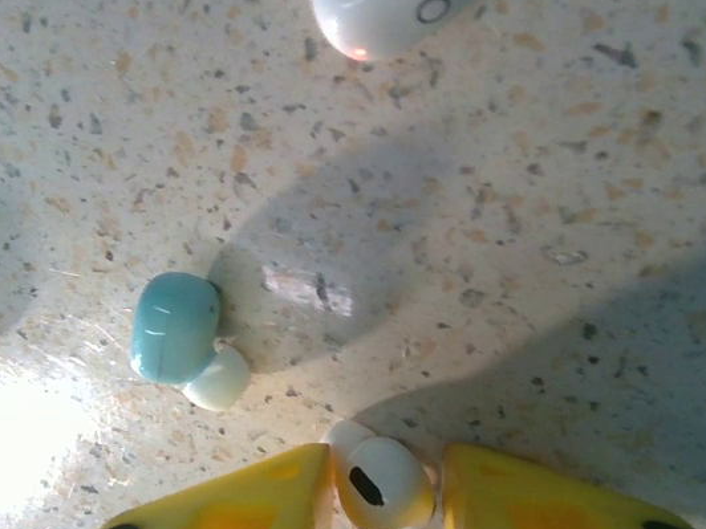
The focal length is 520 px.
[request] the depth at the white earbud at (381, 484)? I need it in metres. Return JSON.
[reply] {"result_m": 0.085}
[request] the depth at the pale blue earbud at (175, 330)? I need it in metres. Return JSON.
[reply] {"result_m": 0.090}
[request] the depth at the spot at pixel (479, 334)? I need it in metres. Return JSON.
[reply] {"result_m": 0.081}
